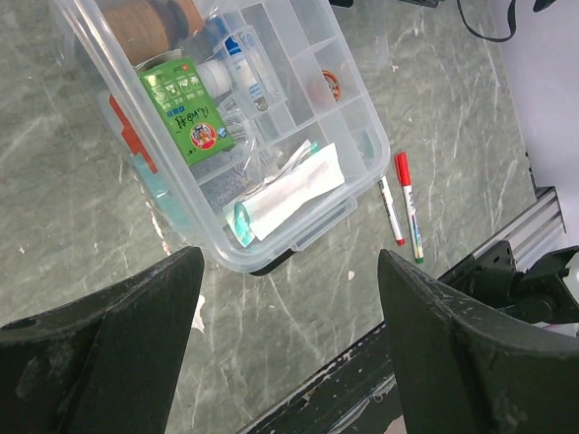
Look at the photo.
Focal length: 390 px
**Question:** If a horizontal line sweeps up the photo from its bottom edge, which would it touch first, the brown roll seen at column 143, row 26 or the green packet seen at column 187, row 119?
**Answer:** the green packet

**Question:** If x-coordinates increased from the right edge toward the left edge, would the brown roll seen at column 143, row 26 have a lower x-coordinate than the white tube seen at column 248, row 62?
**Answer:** no

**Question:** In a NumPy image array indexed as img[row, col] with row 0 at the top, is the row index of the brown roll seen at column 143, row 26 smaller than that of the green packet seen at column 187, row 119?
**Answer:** yes

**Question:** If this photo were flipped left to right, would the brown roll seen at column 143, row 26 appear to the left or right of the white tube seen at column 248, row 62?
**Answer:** right

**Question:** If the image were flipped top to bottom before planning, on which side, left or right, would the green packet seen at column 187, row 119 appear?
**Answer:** left

